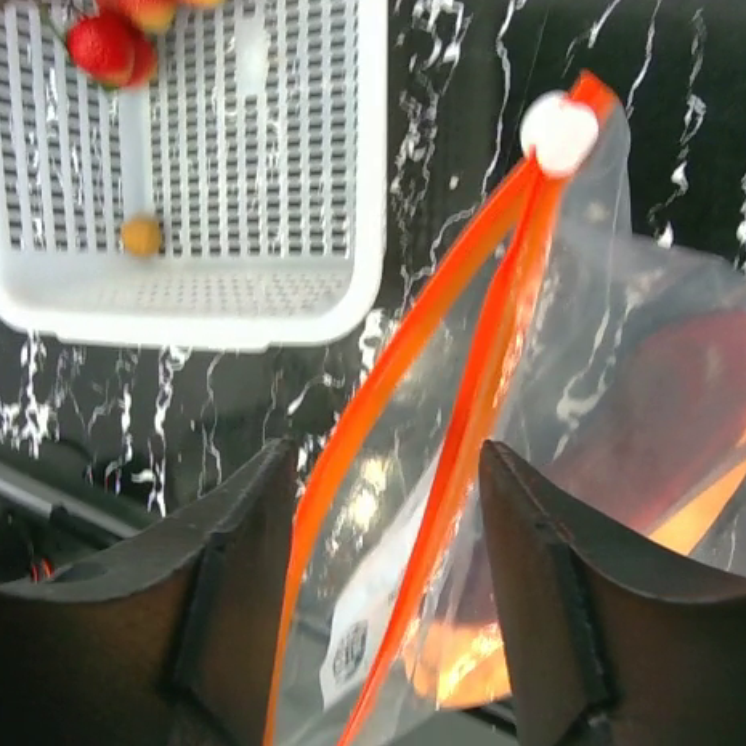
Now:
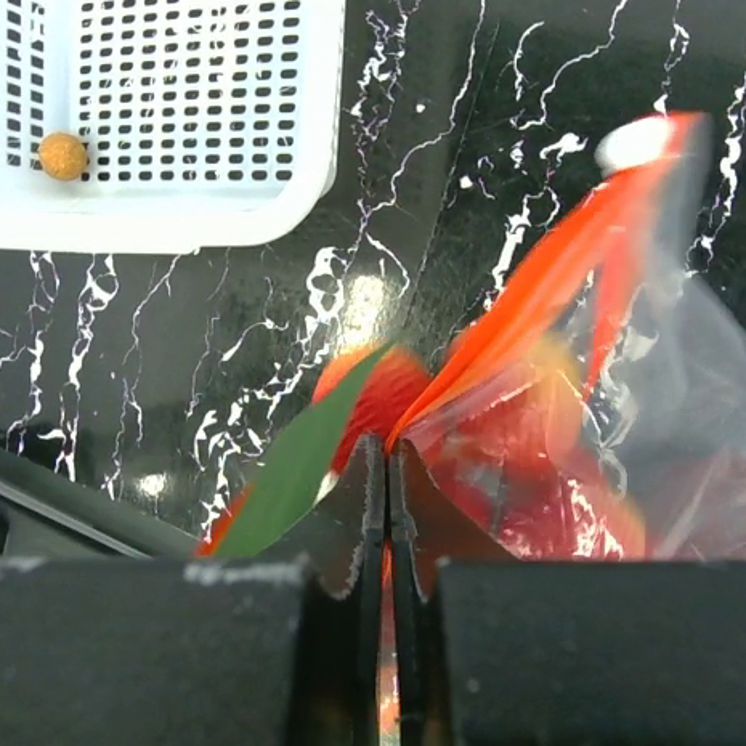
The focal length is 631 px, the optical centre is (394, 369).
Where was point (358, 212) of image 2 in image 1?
[402, 280]
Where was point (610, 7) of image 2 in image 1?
[628, 83]
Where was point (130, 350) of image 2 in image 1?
[206, 404]
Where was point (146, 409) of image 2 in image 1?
[223, 455]
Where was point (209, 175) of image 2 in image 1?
[266, 249]
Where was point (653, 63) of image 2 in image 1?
[670, 139]
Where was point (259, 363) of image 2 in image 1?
[320, 415]
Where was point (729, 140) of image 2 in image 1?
[745, 208]
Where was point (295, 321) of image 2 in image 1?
[351, 377]
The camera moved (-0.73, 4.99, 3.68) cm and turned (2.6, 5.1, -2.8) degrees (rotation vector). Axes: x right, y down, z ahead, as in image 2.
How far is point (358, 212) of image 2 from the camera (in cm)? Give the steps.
Same point in image 1: (402, 280)
Lens distortion: small
Corrected for the turn = (402, 280) rotated by (-2.6, -5.1, 2.8) degrees = (349, 308)
Parallax in y = 308 - 212 = 96 px
Pixels from centre = 308 - 369 = -61 px
Depth = (focal length · move down - pixels from centre · move ahead) / parallax = (631 · 4.99 - (-61) · 3.68) / 96 = (3148.69 - (-224.48)) / 96 = 3373.17 / 96 = 35.1 cm
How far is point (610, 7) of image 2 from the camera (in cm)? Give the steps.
Same point in image 1: (628, 83)
Lens distortion: small
Corrected for the turn = (628, 83) rotated by (-2.6, -5.1, 2.8) degrees = (575, 134)
Parallax in y = 134 - 7 = 127 px
Pixels from centre = 134 - 369 = -235 px
Depth = (focal length · move down - pixels from centre · move ahead) / parallax = (631 · 4.99 - (-235) · 3.68) / 127 = (3148.69 - (-864.8)) / 127 = 4013.49 / 127 = 31.6 cm
